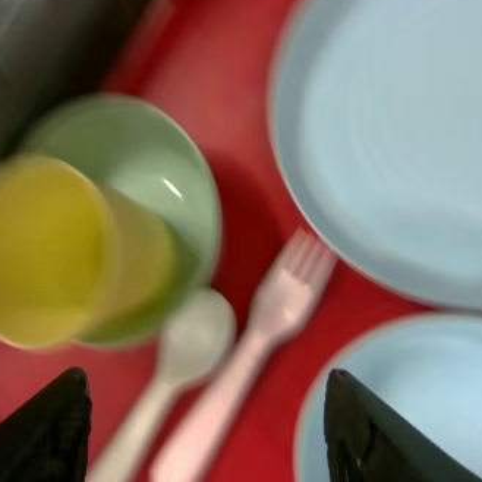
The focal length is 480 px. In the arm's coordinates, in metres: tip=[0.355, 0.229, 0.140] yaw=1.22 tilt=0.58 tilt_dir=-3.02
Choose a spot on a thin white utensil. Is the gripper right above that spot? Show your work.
Thin white utensil: at (296, 279)
Spot straight below the gripper: (292, 310)
Error right in the image ≈ 0.002 m
Error up in the image ≈ 0.016 m
Image right, in the arm's axes = (cos(yaw), sin(yaw)) = (cos(1.22), sin(1.22)) = (0.344, 0.939)
Image up, in the arm's axes = (-sin(yaw), cos(yaw)) = (-0.939, 0.344)
Move = error right · image right + error up · image up = 0.002 · (0.344, 0.939) + 0.016 · (-0.939, 0.344) = (-0.014, 0.007) m
Goal = tip + move = (0.355, 0.229) + (-0.014, 0.007) = (0.341, 0.236) m
Length of the move = √((-0.014)² + 0.007²) = 0.016 m
Lined up (within 0.02 m)? 0.016 < 0.02, so yes
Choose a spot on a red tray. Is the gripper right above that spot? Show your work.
Red tray: at (192, 66)
Spot straight below the gripper: (292, 310)
Error right in the image ≈ -0.056 m
Error up in the image ≈ 0.134 m
Image right, in the arm's axes = (cos(yaw), sin(yaw)) = (cos(1.22), sin(1.22)) = (0.344, 0.939)
Image up, in the arm's axes = (-sin(yaw), cos(yaw)) = (-0.939, 0.344)
Move = error right · image right + error up · image up = -0.056 · (0.344, 0.939) + 0.134 · (-0.939, 0.344) = (-0.145, -0.006) m
Goal = tip + move = (0.355, 0.229) + (-0.145, -0.006) = (0.210, 0.223) m
Length of the move = √((-0.145)² + (-0.006)²) = 0.145 m
Lined up (within 0.02 m)? 0.145 ≥ 0.02, so no
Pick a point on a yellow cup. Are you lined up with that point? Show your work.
Yellow cup: at (62, 249)
Spot straight below the gripper: (292, 310)
Error right in the image ≈ -0.107 m
Error up in the image ≈ 0.029 m
Image right, in the arm's axes = (cos(yaw), sin(yaw)) = (cos(1.22), sin(1.22)) = (0.344, 0.939)
Image up, in the arm's axes = (-sin(yaw), cos(yaw)) = (-0.939, 0.344)
Move = error right · image right + error up · image up = -0.107 · (0.344, 0.939) + 0.029 · (-0.939, 0.344) = (-0.064, -0.090) m
Goal = tip + move = (0.355, 0.229) + (-0.064, -0.090) = (0.291, 0.139) m
Length of the move = √((-0.064)² + (-0.090)²) = 0.110 m
Lined up (within 0.02 m)? 0.110 ≥ 0.02, so no
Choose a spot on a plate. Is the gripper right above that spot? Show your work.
Plate: at (476, 88)
Spot straight below the gripper: (292, 310)
Error right in the image ≈ 0.085 m
Error up in the image ≈ 0.105 m
Image right, in the arm's axes = (cos(yaw), sin(yaw)) = (cos(1.22), sin(1.22)) = (0.344, 0.939)
Image up, in the arm's axes = (-sin(yaw), cos(yaw)) = (-0.939, 0.344)
Move = error right · image right + error up · image up = 0.085 · (0.344, 0.939) + 0.105 · (-0.939, 0.344) = (-0.069, 0.116) m
Goal = tip + move = (0.355, 0.229) + (-0.069, 0.116) = (0.286, 0.345) m
Length of the move = √((-0.069)² + 0.116²) = 0.135 m
Lined up (within 0.02 m)? 0.135 ≥ 0.02, so no
